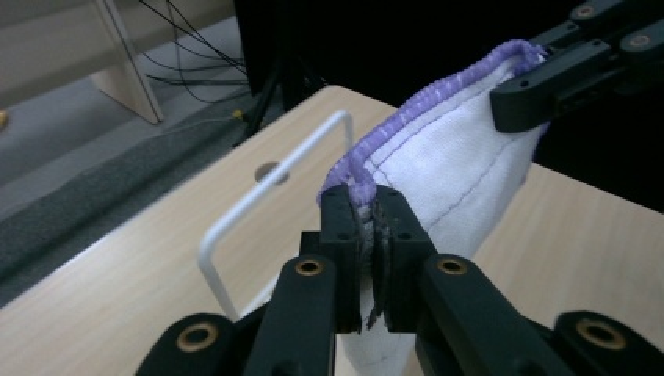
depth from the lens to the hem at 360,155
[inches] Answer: Approximately 4.2 in.
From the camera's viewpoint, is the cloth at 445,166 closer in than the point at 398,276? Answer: Nope
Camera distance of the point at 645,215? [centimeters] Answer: 42.8 cm.
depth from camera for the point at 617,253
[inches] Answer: Depth: 15.4 in.
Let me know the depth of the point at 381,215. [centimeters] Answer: Somewhere near 8.7 cm.
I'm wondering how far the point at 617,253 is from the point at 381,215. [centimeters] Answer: Somewhere around 44.7 cm.
